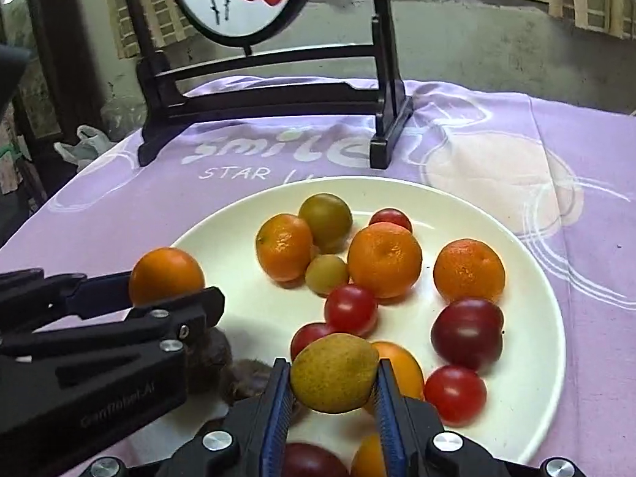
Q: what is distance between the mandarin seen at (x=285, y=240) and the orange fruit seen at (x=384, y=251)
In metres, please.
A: Roughly 0.061 metres
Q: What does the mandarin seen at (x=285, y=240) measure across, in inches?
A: Roughly 1.4 inches
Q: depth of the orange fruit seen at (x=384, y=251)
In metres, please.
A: Roughly 0.215 metres
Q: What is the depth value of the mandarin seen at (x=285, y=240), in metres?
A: Roughly 0.232 metres
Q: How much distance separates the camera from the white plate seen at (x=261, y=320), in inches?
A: Roughly 9.2 inches
